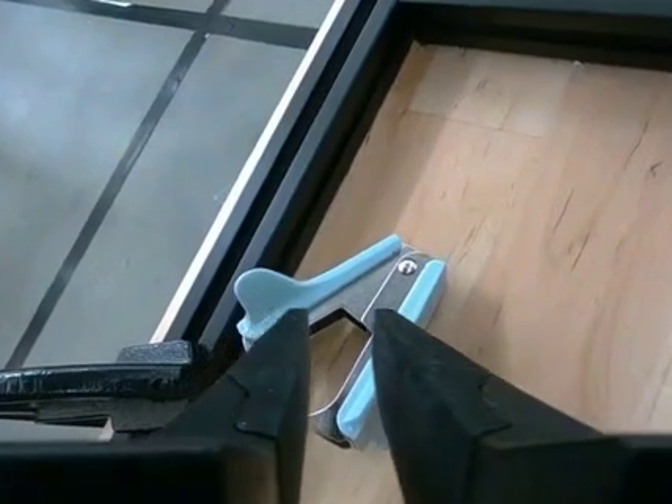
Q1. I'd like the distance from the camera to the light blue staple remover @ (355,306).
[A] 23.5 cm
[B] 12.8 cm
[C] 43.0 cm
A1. B

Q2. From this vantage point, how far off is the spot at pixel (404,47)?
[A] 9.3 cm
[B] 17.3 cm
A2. B

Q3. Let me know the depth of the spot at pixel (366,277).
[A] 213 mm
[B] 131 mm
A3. B

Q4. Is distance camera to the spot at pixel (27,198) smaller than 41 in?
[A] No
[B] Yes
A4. A

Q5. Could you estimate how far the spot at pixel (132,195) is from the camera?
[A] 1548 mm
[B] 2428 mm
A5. A

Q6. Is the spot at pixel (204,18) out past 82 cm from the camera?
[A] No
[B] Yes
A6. B

